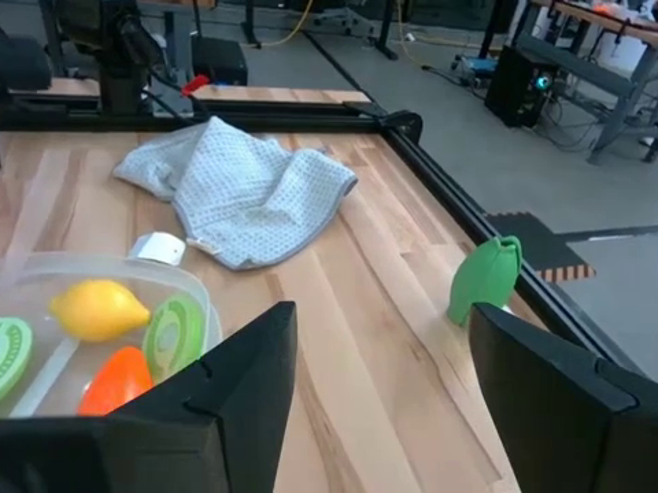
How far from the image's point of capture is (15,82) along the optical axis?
15.77 inches

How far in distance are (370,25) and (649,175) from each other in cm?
318.1

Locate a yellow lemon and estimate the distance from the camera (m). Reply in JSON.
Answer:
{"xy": [99, 311], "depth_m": 0.308}

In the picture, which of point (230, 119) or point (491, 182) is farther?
point (491, 182)

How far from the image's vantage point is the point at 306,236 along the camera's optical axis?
46.9 cm

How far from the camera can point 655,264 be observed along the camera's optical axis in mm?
2210

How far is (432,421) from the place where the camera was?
0.32 meters

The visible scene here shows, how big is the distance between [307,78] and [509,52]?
1.57m

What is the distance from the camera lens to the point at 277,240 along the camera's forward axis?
0.45m

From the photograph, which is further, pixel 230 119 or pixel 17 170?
pixel 230 119

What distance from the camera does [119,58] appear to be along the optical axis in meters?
0.55

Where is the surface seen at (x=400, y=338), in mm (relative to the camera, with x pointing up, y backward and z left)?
(-78, -379, -61)

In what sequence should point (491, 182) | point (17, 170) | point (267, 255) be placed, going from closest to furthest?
point (267, 255) → point (17, 170) → point (491, 182)

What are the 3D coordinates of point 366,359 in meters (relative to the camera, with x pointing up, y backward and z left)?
(-0.090, -0.357, -0.030)

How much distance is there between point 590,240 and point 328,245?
229.2cm

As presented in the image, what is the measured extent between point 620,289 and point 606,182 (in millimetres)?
1235

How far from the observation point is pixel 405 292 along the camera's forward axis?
16.79 inches

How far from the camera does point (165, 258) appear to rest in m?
0.41

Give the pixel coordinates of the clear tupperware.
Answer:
(41, 280)
